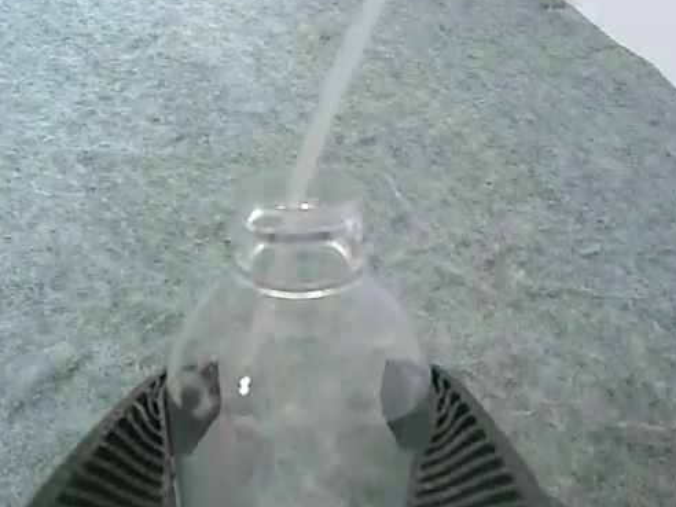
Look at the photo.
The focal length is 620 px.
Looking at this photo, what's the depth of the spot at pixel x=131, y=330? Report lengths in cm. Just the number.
25.8

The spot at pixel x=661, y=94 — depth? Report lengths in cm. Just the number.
39.1

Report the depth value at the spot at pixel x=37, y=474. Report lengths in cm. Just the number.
22.4

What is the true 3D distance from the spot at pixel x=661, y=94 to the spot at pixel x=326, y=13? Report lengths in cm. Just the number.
21.6

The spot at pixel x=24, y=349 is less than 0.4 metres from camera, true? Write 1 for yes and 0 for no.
1

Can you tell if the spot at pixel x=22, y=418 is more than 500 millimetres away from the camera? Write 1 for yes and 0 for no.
0

